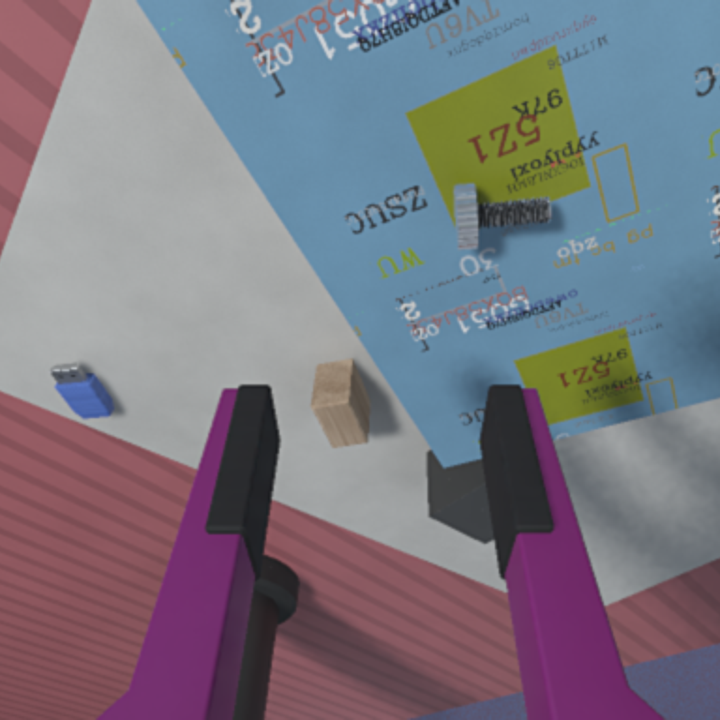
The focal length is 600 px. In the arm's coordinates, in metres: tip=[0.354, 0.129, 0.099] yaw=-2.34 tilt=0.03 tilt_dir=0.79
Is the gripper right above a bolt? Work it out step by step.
Bolt: pixel (494, 214)
Where the gripper would land: (387, 192)
Gap right in the image ≈ 0.031 m
Gap up in the image ≈ -0.001 m
Image right, in the arm's axes = (cos(yaw), sin(yaw)) = (cos(-2.34), sin(-2.34)) = (-0.696, -0.718)
Image up, in the arm's axes = (-sin(yaw), cos(yaw)) = (0.718, -0.696)
Move = gap right × image right + gap up × image up = 0.031 × (-0.696, -0.718) + (-0.001) × (0.718, -0.696) = (-0.022, -0.022) m
Goal = tip + move = (0.354, 0.129) + (-0.022, -0.022) = (0.332, 0.107) m
Distance to move = √((-0.022)² + (-0.022)²) = 0.031 m
Lined up (within 0.02 m)? 0.031 ≥ 0.02, so no
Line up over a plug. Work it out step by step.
Plug: pixel (81, 390)
Where the gripper would land: (387, 192)
Gap right in the image ≈ -0.148 m
Gap up in the image ≈ -0.122 m
Image right, in the arm's axes = (cos(yaw), sin(yaw)) = (cos(-2.34), sin(-2.34)) = (-0.696, -0.718)
Image up, in the arm's axes = (-sin(yaw), cos(yaw)) = (0.718, -0.696)
Move = gap right × image right + gap up × image up = -0.148 × (-0.696, -0.718) + (-0.122) × (0.718, -0.696) = (0.015, 0.191) m
Goal = tip + move = (0.354, 0.129) + (0.015, 0.191) = (0.369, 0.320) m
Distance to move = √(0.015² + 0.191²) = 0.192 m
Lined up before moving (within 0.02 m)? 0.192 ≥ 0.02, so no
